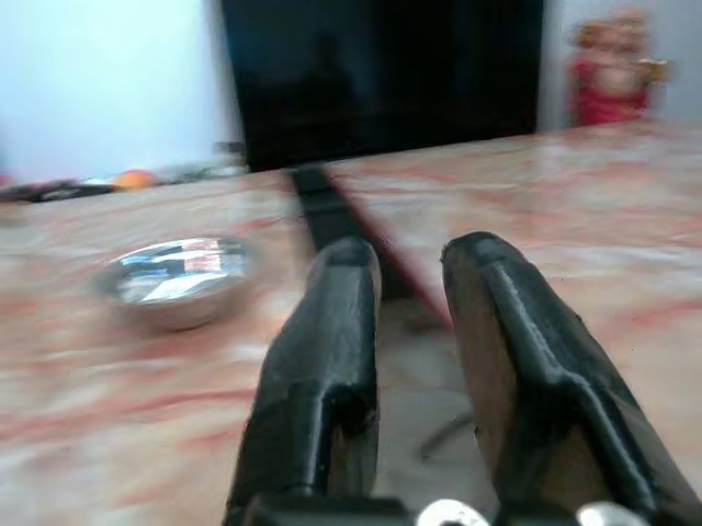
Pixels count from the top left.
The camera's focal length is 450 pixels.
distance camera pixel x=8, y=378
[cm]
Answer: 33.3 centimeters
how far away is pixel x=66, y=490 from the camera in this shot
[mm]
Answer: 238 millimeters
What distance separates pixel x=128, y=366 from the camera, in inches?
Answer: 13.1 inches
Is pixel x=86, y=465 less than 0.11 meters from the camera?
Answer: No
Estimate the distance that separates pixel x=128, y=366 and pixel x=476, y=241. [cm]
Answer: 32.5 centimeters
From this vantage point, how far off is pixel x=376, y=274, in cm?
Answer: 8.5 centimeters
